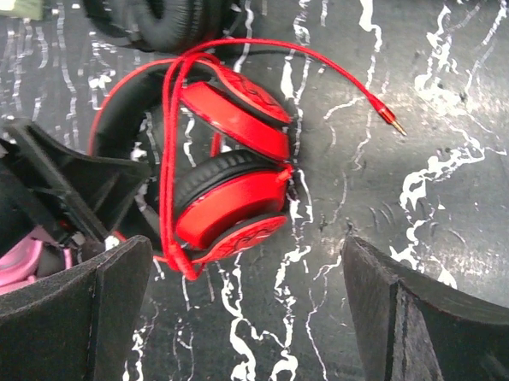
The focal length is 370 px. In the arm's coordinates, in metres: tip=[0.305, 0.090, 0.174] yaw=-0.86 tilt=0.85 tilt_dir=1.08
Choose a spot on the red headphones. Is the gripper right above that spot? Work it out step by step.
Red headphones: pixel (235, 179)
Going straight down, the gripper lands at: (327, 204)
Error right in the image: about -0.044 m
Error up in the image: about 0.022 m
Image right, in the arm's axes = (cos(yaw), sin(yaw)) = (cos(-0.86), sin(-0.86)) = (0.652, -0.758)
Image up, in the arm's axes = (-sin(yaw), cos(yaw)) = (0.758, 0.652)
Move = error right * image right + error up * image up = -0.044 * (0.652, -0.758) + 0.022 * (0.758, 0.652) = (-0.012, 0.048) m
Goal = tip + move = (0.305, 0.090) + (-0.012, 0.048) = (0.293, 0.138) m
Distance to move = sqrt((-0.012)^2 + 0.048^2) = 0.049 m
Lined up (within 0.02 m)? 0.049 >= 0.02, so no
